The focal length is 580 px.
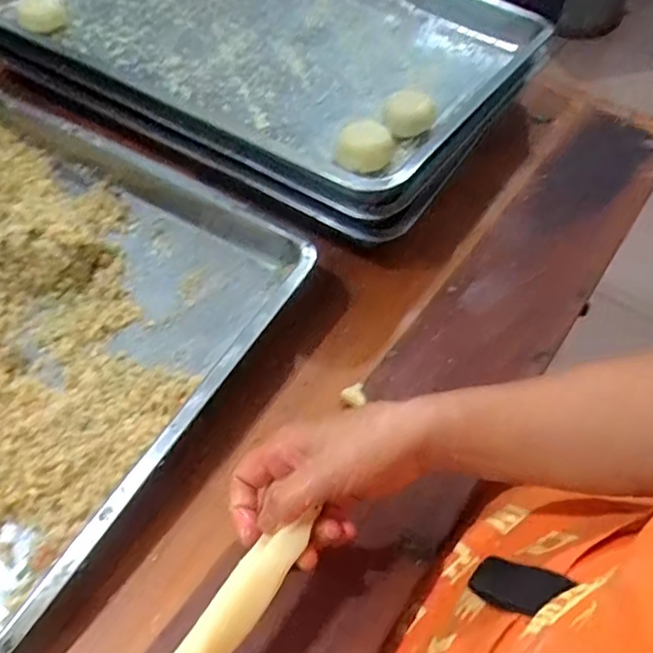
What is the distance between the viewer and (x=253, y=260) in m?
0.54

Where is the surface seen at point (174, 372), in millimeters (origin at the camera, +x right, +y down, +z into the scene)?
(-127, 38, 482)

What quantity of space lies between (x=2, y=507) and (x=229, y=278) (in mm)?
254

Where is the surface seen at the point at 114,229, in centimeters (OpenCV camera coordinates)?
(-20.9, -9.6, 57.1)

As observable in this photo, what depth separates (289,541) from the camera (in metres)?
0.34

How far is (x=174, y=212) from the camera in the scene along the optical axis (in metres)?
0.57

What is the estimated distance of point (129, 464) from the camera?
1.379ft

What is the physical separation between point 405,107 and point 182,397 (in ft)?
1.15

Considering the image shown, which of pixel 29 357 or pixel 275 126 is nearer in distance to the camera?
pixel 29 357

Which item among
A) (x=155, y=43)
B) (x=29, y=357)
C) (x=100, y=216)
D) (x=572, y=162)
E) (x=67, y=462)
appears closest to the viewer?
(x=67, y=462)

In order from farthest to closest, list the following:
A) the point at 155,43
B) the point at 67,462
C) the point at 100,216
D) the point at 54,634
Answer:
the point at 155,43 > the point at 100,216 > the point at 67,462 > the point at 54,634

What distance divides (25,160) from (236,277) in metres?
0.29

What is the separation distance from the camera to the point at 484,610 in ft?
1.18

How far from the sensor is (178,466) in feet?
1.46

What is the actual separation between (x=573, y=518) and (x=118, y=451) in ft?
1.11

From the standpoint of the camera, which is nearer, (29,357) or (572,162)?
(29,357)

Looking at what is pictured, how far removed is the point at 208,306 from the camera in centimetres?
51.2

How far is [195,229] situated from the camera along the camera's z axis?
56.0 centimetres

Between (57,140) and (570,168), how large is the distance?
26.00 inches

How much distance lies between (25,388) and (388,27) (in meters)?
0.60

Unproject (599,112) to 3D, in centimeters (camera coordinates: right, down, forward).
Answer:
(31.5, -24.7, 66.9)

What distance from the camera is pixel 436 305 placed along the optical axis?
1.713ft

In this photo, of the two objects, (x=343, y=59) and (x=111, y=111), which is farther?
(x=343, y=59)
